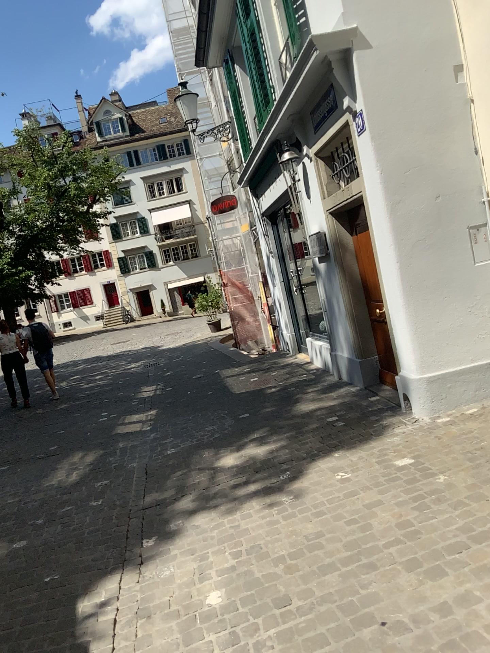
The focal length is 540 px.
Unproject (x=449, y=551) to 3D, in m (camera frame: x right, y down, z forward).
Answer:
(0.90, 1.00, 2.40)

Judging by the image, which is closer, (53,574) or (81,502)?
(53,574)

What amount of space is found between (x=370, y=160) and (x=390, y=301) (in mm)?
1103

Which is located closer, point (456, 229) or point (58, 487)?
point (456, 229)

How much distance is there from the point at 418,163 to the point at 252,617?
339 centimetres

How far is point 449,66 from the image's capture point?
13.6 ft

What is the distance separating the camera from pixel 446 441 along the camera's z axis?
3717 mm

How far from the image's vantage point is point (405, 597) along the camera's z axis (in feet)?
7.16

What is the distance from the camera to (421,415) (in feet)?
14.2

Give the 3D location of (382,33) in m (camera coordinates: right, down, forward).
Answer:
(1.04, -2.21, 4.12)

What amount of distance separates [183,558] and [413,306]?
2538 mm

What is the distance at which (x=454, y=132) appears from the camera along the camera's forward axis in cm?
419

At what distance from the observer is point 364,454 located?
12.5 feet

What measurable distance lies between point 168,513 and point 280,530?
1014 mm

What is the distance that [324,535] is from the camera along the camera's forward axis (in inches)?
111

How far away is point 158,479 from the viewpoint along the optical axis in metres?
4.43

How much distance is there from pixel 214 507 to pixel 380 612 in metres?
1.63

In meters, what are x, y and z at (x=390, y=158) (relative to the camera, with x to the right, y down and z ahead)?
(1.11, -1.28, 4.18)

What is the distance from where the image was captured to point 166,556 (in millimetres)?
3086

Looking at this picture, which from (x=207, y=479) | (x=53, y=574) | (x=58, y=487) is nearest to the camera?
(x=53, y=574)

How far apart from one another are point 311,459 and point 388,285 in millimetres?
1497

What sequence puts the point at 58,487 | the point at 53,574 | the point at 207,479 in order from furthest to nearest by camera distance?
the point at 58,487 → the point at 207,479 → the point at 53,574

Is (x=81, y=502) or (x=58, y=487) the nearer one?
(x=81, y=502)
